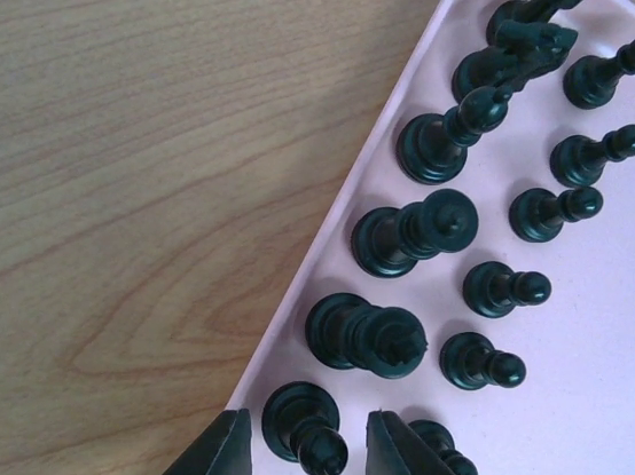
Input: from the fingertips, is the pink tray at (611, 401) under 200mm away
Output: Yes
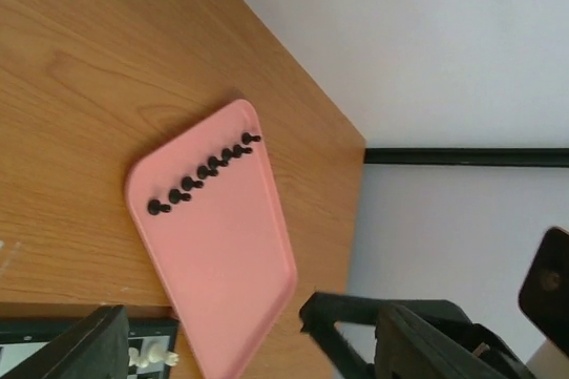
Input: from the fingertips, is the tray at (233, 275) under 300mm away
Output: No
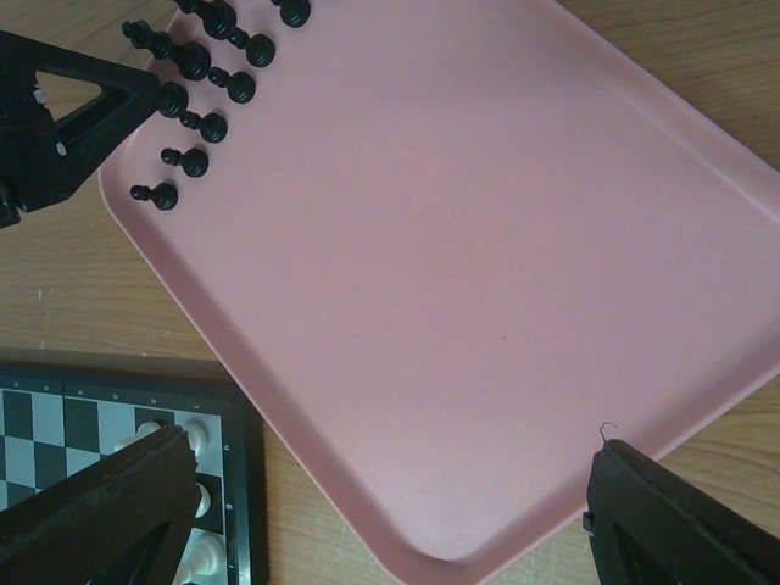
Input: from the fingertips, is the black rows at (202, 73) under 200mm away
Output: No
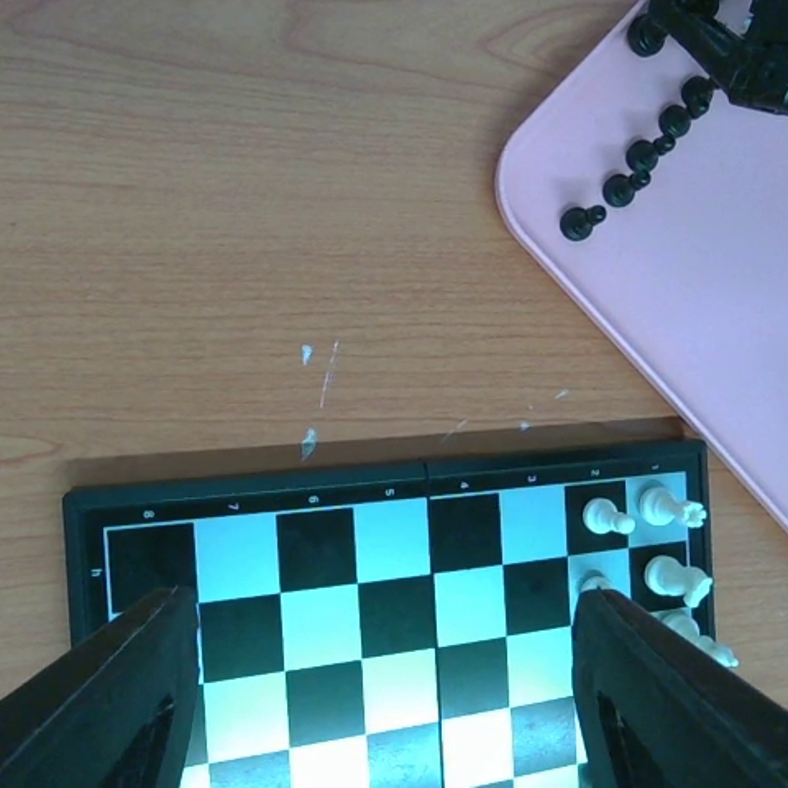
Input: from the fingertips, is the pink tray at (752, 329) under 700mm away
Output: Yes
